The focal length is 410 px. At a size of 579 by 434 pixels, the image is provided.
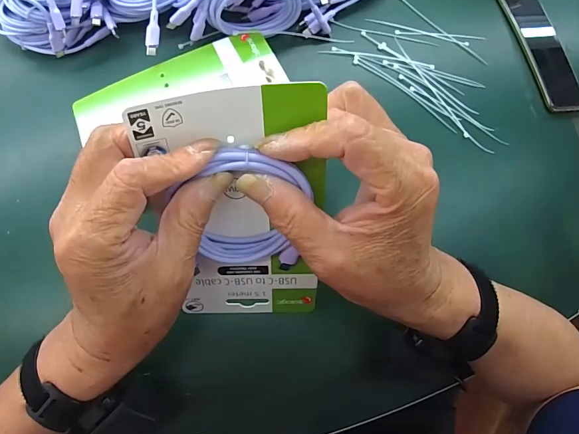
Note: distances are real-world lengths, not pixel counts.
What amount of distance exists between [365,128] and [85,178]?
0.134m

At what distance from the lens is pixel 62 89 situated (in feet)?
1.094

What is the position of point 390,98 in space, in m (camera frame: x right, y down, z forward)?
(0.099, -0.111, 0.369)

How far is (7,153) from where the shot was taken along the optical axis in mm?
317

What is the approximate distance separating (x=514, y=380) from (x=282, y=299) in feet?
0.649

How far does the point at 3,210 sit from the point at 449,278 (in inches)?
14.43

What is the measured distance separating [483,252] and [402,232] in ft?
0.649

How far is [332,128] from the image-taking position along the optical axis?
18.2 cm

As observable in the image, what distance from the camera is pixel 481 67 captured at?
0.385m

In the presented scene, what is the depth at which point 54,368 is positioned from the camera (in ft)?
0.669

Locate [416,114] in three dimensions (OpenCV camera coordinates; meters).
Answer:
(0.122, -0.095, 0.365)

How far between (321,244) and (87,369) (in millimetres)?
151

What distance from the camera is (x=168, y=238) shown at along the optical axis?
0.654 ft

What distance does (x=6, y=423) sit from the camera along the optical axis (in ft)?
0.641

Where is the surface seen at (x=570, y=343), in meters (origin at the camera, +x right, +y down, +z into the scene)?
(0.240, 0.099, 0.269)

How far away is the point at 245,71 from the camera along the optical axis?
33.2 cm

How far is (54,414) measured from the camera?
20.4 centimetres
